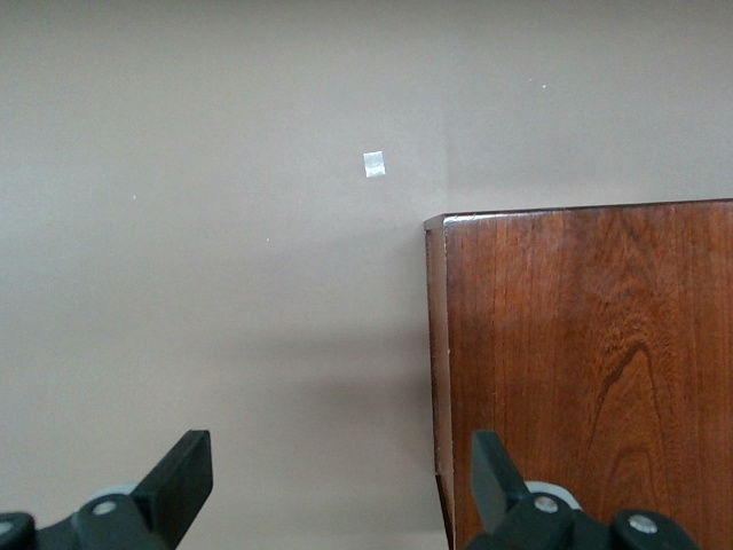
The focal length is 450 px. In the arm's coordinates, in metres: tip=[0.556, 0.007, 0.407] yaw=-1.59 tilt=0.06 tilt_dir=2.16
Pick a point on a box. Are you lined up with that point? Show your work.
Box: pixel (584, 367)
Where the gripper would land: (377, 289)
Error right in the image ~ 0.176 m
Error up in the image ~ -0.037 m
Image right, in the arm's axes = (cos(yaw), sin(yaw)) = (cos(-1.59), sin(-1.59)) = (-0.019, -1.000)
Image up, in the arm's axes = (-sin(yaw), cos(yaw)) = (1.000, -0.019)
Move = error right * image right + error up * image up = 0.176 * (-0.019, -1.000) + (-0.037) * (1.000, -0.019) = (-0.040, -0.175) m
Goal = tip + move = (0.556, 0.007) + (-0.040, -0.175) = (0.516, -0.168) m
Distance to move = sqrt((-0.040)**2 + (-0.175)**2) = 0.180 m
Lined up (within 0.02 m)? 0.180 >= 0.02, so no
